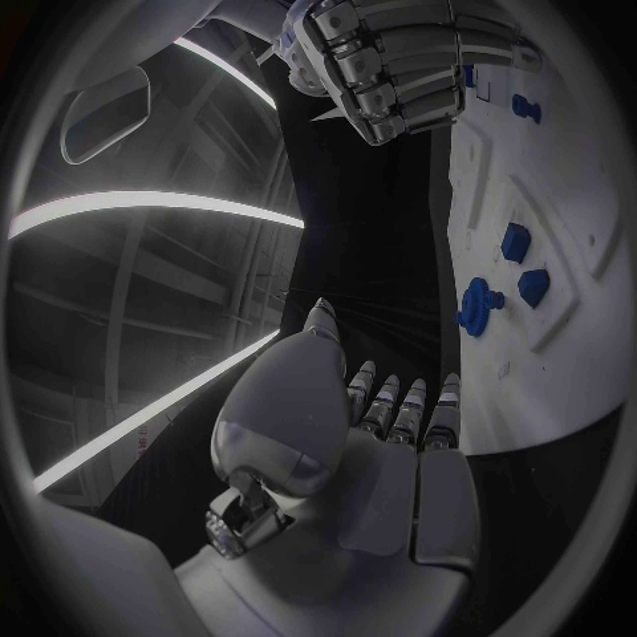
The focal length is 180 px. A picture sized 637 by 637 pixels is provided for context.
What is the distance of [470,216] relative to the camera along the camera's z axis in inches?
6.14
